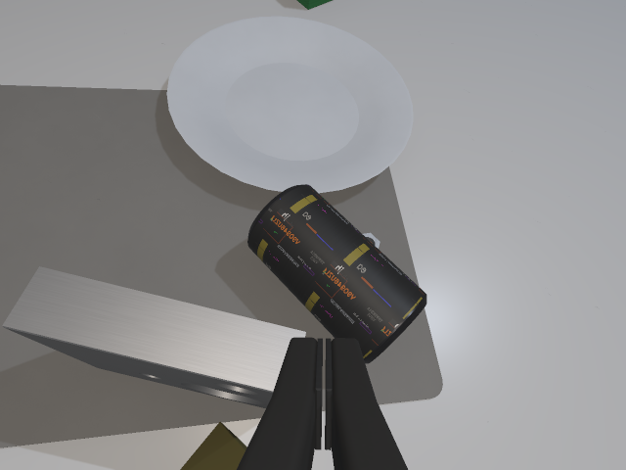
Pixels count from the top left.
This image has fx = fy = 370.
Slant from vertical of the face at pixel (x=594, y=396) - 90 degrees
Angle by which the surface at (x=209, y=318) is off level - 0 degrees
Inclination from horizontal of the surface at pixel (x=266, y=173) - 25 degrees
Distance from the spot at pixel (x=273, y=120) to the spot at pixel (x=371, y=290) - 21.5 cm
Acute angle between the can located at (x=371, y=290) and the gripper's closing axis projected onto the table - 44 degrees
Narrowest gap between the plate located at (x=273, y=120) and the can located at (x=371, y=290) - 0.8 cm
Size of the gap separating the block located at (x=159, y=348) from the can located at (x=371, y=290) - 3.2 cm
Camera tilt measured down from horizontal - 61 degrees
